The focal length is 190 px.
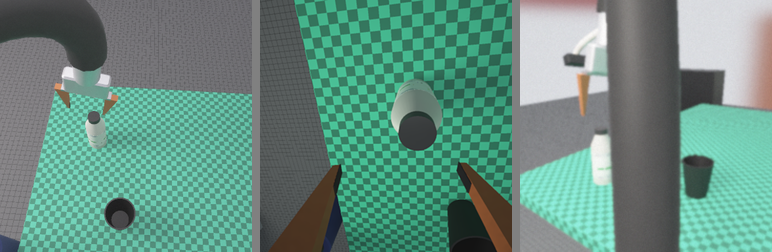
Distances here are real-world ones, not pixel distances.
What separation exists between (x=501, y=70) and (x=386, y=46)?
0.152 meters

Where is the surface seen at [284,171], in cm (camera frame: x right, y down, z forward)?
(-70.1, 31.3, 128.2)

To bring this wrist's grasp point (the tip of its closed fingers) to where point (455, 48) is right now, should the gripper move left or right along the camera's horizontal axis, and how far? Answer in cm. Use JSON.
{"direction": "right", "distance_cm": 8.0}

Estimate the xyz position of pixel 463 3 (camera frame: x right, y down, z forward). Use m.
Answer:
(0.091, -0.144, 0.221)

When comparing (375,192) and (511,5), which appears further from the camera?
(375,192)

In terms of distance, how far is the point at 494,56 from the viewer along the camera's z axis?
23.7 centimetres

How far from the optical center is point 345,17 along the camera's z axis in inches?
9.52

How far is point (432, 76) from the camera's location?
255 millimetres

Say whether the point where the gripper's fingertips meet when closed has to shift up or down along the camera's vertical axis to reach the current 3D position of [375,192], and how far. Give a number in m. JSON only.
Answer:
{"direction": "down", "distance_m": 0.096}

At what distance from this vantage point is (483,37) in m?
0.231

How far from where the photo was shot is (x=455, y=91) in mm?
259

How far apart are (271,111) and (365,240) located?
102.8 centimetres

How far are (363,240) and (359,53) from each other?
1.216ft

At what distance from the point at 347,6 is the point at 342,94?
0.374 ft

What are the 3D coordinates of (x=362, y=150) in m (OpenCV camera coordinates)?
(-0.039, 0.040, 0.313)

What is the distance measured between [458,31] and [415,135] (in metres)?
0.165

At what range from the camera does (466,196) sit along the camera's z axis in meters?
0.321

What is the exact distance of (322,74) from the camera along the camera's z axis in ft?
0.897

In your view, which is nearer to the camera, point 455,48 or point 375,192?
point 455,48

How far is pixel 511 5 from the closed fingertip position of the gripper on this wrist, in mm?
235

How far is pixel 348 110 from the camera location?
289 millimetres

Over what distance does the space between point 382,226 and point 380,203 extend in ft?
0.195

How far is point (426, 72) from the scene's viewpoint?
0.835 feet
